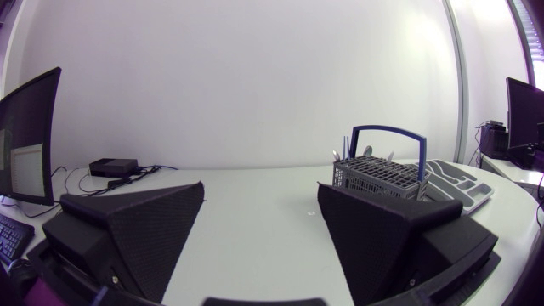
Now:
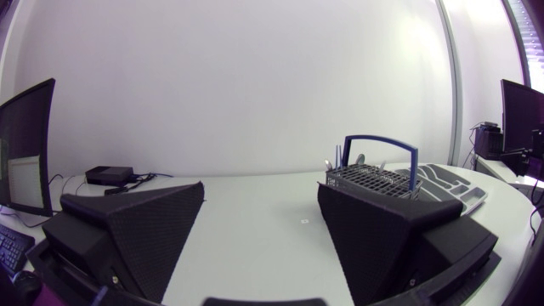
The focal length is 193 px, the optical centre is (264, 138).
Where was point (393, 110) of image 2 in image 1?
[399, 106]
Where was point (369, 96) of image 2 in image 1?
[375, 91]
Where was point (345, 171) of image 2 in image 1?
[353, 162]
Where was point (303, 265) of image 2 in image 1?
[308, 257]
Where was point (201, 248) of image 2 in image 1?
[203, 239]
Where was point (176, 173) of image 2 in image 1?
[181, 166]
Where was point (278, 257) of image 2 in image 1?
[283, 248]
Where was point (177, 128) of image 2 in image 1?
[182, 121]
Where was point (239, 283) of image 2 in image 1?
[242, 274]
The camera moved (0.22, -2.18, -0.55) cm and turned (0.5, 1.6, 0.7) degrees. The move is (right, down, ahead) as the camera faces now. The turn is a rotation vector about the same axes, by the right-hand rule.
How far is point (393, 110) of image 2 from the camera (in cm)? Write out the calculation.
Same point in image 1: (399, 106)
Lens distortion: too large to triangulate
Depth by eye: about 84.5 cm
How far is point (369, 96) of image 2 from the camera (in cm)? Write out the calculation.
Same point in image 1: (375, 91)
Lens distortion: too large to triangulate
Depth by eye: about 81.8 cm
